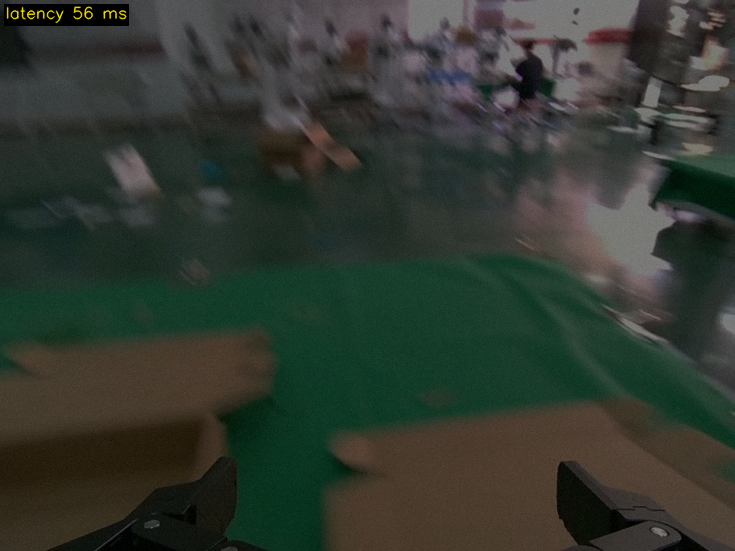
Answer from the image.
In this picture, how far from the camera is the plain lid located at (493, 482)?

0.36 m.

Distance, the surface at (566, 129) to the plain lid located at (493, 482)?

6.43 m.

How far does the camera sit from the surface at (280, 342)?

0.58 m.

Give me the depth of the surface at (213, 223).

3.56 m.

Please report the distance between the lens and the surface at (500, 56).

5.90 m.

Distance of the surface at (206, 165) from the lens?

4.90 m.

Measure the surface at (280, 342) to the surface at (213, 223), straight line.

3.23 m.

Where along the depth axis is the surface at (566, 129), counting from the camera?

5.89 m.

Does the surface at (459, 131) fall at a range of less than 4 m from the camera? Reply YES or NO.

NO.

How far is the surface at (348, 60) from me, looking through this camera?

5.75 m.

